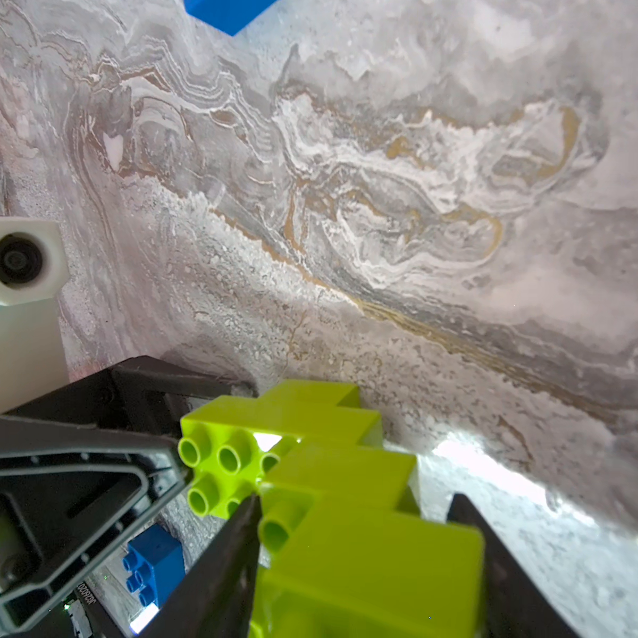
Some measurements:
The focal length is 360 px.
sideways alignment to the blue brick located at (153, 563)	4.8 inches left
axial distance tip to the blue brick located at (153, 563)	2.8 inches
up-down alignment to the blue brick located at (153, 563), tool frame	5.6 inches down
